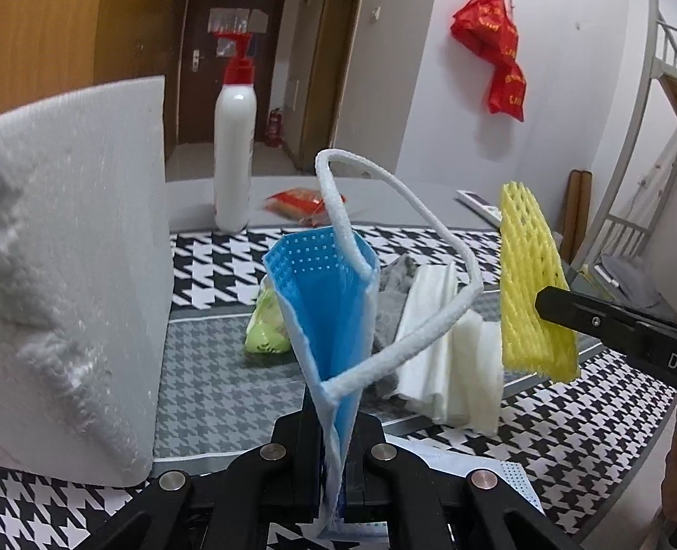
The spot at x=538, y=262 sits 16.0 cm from the camera.
Of the two, the spot at x=514, y=235 and the spot at x=115, y=234, the one nearest the camera is the spot at x=115, y=234.
In the real scene, the spot at x=538, y=262 and the spot at x=282, y=350 are separated by 16.1 cm, point to point.
The spot at x=367, y=510 is at a depth of 6.2 cm.
As for the spot at x=282, y=350 and the spot at x=175, y=196, the farther away is the spot at x=175, y=196.
The actual distance between the spot at x=367, y=510 and the spot at x=514, y=235 is close to 16.0 cm.
The vector from the spot at x=115, y=234 to the spot at x=417, y=387 has a length of 17.0 cm.
